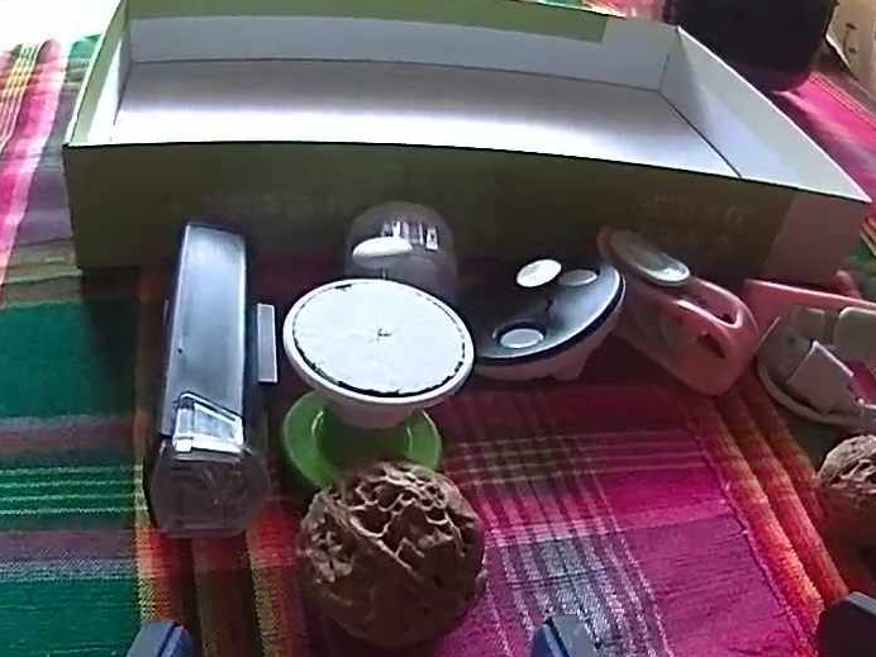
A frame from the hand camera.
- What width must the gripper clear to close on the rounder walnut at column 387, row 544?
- Looks like 0.029 m.
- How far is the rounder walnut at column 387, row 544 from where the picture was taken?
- It's about 0.120 m away.
